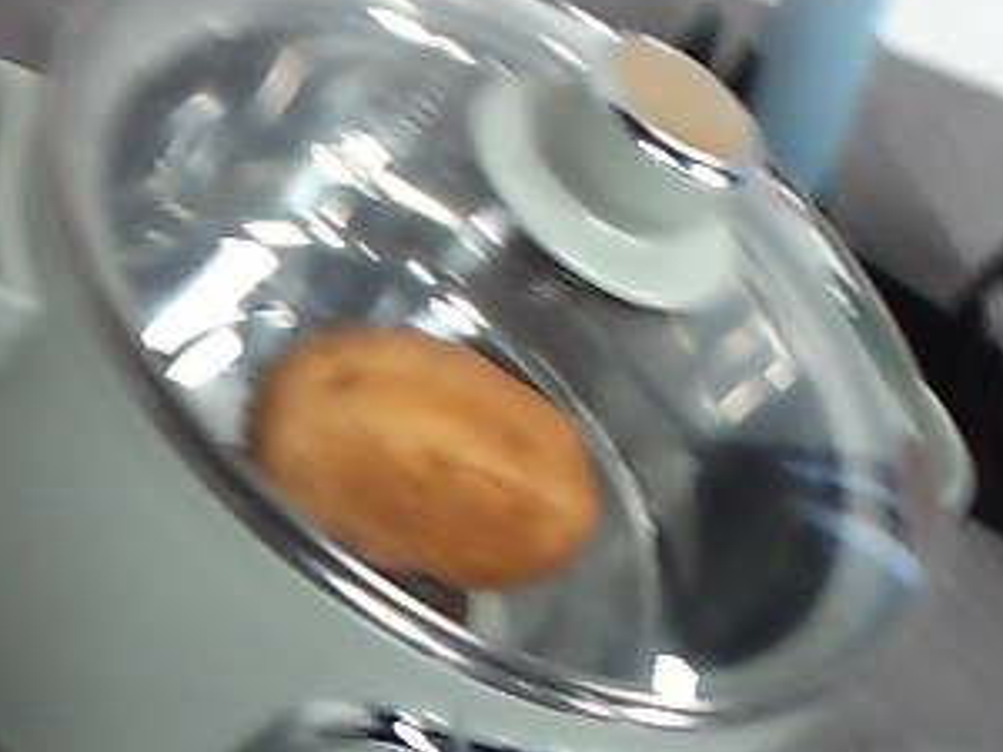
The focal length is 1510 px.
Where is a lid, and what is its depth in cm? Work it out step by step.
Location: (563, 165)
Endpoints: (52, 101), (919, 535)
Size in the image = √((919 − 52)² + (535 − 101)²) = 970 px
Real size ≈ 23.1 cm
Distance from the camera = focal length × real size / size in the image = 1510 × 23.1 / 970 = 36.0 cm
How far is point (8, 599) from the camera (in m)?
0.319
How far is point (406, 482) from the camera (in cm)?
37.4
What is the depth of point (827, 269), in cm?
43.7
